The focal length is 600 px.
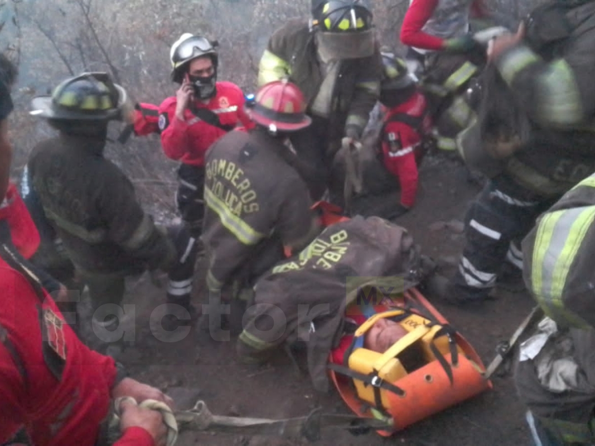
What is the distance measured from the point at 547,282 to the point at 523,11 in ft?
17.4

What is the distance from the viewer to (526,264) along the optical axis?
168 centimetres

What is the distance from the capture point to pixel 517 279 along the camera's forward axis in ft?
13.7

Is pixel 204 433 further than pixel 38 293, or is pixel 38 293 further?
pixel 204 433

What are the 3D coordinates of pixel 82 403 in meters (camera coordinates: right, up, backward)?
(-0.57, -0.48, -1.59)

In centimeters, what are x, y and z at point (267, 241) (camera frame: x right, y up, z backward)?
(-19, -11, -372)

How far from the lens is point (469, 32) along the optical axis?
15.9 ft

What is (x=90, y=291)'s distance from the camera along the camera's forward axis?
3.75 metres

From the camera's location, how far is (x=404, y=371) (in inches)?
113

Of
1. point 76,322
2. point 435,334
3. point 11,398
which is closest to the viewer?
point 11,398

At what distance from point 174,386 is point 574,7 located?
3.03 meters

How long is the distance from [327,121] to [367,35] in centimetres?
75

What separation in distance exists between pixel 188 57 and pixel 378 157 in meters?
2.04

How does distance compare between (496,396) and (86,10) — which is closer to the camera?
(496,396)

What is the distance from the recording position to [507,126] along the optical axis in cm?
324

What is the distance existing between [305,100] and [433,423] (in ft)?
7.87

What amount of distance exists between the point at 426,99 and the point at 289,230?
227 centimetres

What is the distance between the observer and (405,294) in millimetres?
3551

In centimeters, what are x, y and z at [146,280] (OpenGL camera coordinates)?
(-122, -47, -483)

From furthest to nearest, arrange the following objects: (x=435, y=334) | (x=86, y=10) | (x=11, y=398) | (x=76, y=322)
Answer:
(x=86, y=10)
(x=76, y=322)
(x=435, y=334)
(x=11, y=398)

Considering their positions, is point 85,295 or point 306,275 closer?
point 306,275

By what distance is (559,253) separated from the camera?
59.0 inches

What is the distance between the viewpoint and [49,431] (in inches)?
59.9
